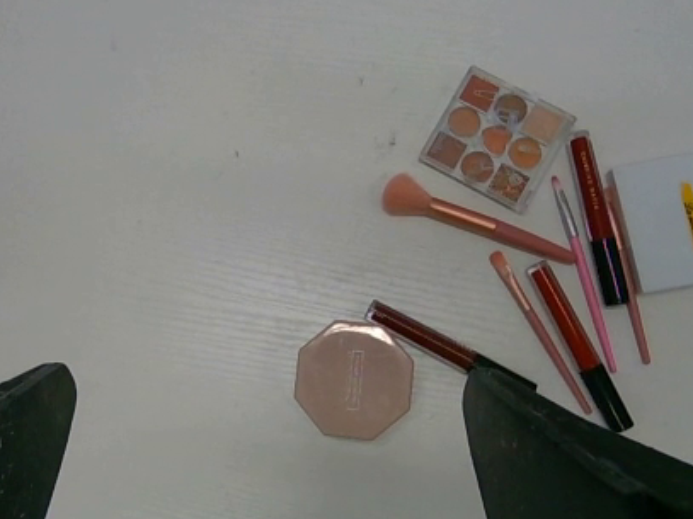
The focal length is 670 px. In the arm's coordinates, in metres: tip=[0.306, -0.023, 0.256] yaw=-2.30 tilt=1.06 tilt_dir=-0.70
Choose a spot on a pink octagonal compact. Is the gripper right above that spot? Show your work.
Pink octagonal compact: at (353, 380)
Going straight down, the gripper lands at: (307, 404)
Error right in the image ≈ 0.025 m
Error up in the image ≈ 0.013 m
Image right, in the arm's axes = (cos(yaw), sin(yaw)) = (cos(-2.30), sin(-2.30)) = (-0.666, -0.746)
Image up, in the arm's axes = (-sin(yaw), cos(yaw)) = (0.746, -0.666)
Move = error right * image right + error up * image up = 0.025 * (-0.666, -0.746) + 0.013 * (0.746, -0.666) = (-0.007, -0.027) m
Goal = tip + move = (0.306, -0.023) + (-0.007, -0.027) = (0.299, -0.050) m
Length of the move = sqrt((-0.007)^2 + (-0.027)^2) = 0.028 m
Lined up (within 0.02 m)? 0.028 >= 0.02, so no
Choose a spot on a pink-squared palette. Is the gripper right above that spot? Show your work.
Pink-squared palette: at (496, 136)
Going straight down, the gripper lands at: (307, 404)
Error right in the image ≈ 0.112 m
Error up in the image ≈ 0.157 m
Image right, in the arm's axes = (cos(yaw), sin(yaw)) = (cos(-2.30), sin(-2.30)) = (-0.666, -0.746)
Image up, in the arm's axes = (-sin(yaw), cos(yaw)) = (0.746, -0.666)
Move = error right * image right + error up * image up = 0.112 * (-0.666, -0.746) + 0.157 * (0.746, -0.666) = (0.043, -0.188) m
Goal = tip + move = (0.306, -0.023) + (0.043, -0.188) = (0.349, -0.211) m
Length of the move = sqrt(0.043^2 + (-0.188)^2) = 0.193 m
Lined up (within 0.02 m)? 0.193 >= 0.02, so no
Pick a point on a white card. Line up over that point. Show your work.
White card: at (688, 218)
Going straight down, the gripper lands at: (307, 404)
Error right in the image ≈ 0.215 m
Error up in the image ≈ 0.104 m
Image right, in the arm's axes = (cos(yaw), sin(yaw)) = (cos(-2.30), sin(-2.30)) = (-0.666, -0.746)
Image up, in the arm's axes = (-sin(yaw), cos(yaw)) = (0.746, -0.666)
Move = error right * image right + error up * image up = 0.215 * (-0.666, -0.746) + 0.104 * (0.746, -0.666) = (-0.066, -0.230) m
Goal = tip + move = (0.306, -0.023) + (-0.066, -0.230) = (0.240, -0.253) m
Length of the move = sqrt((-0.066)^2 + (-0.230)^2) = 0.239 m
Lined up before the move (within 0.02 m)? 0.239 >= 0.02, so no
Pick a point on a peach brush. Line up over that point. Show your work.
Peach brush: at (470, 218)
Going straight down, the gripper lands at: (307, 404)
Error right in the image ≈ 0.095 m
Error up in the image ≈ 0.107 m
Image right, in the arm's axes = (cos(yaw), sin(yaw)) = (cos(-2.30), sin(-2.30)) = (-0.666, -0.746)
Image up, in the arm's axes = (-sin(yaw), cos(yaw)) = (0.746, -0.666)
Move = error right * image right + error up * image up = 0.095 * (-0.666, -0.746) + 0.107 * (0.746, -0.666) = (0.017, -0.142) m
Goal = tip + move = (0.306, -0.023) + (0.017, -0.142) = (0.323, -0.165) m
Length of the move = sqrt(0.017^2 + (-0.142)^2) = 0.143 m
Lined up before the move (within 0.02 m)? 0.143 >= 0.02, so no
